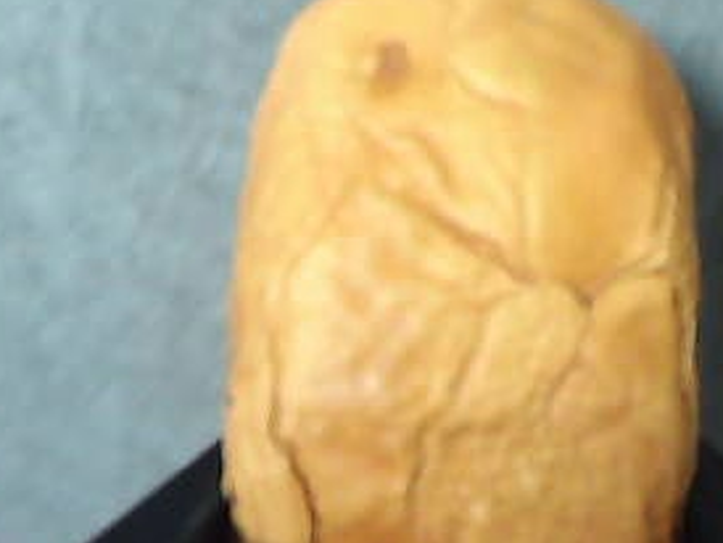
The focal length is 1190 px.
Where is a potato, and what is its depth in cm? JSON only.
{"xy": [460, 444], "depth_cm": 9.9}
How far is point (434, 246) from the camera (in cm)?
10.1
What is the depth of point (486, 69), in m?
0.11
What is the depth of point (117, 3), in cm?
16.2
